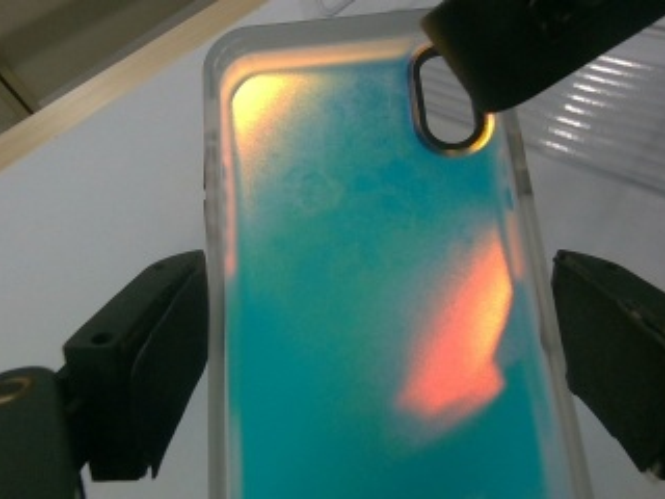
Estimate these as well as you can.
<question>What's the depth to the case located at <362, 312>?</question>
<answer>8.5 centimetres</answer>
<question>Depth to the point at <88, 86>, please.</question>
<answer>42.0 centimetres</answer>
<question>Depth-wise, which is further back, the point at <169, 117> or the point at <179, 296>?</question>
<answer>the point at <169, 117></answer>
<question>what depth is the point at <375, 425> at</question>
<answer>8.0 centimetres</answer>
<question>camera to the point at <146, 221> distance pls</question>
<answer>26.1 centimetres</answer>
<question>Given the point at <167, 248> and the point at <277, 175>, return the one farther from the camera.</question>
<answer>the point at <167, 248></answer>
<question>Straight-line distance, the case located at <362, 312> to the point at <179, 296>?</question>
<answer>3.3 centimetres</answer>
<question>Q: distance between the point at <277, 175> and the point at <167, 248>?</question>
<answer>17.1 centimetres</answer>
